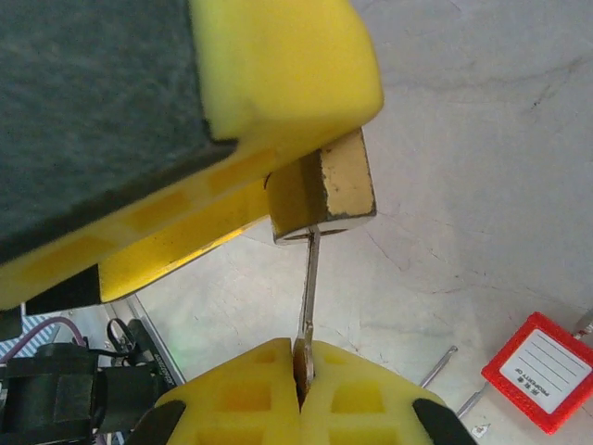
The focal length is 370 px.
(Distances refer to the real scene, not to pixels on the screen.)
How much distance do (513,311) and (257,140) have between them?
8.90 inches

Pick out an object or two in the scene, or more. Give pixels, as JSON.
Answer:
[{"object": "key", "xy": [310, 278]}]

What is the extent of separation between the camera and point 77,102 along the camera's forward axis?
27 millimetres

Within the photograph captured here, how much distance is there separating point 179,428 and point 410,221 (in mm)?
237

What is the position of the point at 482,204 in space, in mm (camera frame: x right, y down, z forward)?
(125, -13, 237)

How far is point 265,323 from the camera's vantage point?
329 millimetres

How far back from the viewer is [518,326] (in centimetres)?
20.8

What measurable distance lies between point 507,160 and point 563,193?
3.8cm

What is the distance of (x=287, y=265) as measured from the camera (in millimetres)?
331

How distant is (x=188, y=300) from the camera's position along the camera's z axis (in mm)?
409

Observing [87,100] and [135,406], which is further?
[135,406]

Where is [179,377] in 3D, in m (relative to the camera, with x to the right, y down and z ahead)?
(-0.119, 0.163, 0.383)

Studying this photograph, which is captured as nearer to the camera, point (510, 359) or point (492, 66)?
point (510, 359)

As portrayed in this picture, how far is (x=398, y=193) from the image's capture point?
278 mm

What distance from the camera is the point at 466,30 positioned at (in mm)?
277

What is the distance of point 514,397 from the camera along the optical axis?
184 millimetres

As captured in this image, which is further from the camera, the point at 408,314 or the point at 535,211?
the point at 408,314

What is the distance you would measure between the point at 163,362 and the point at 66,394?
0.11 metres
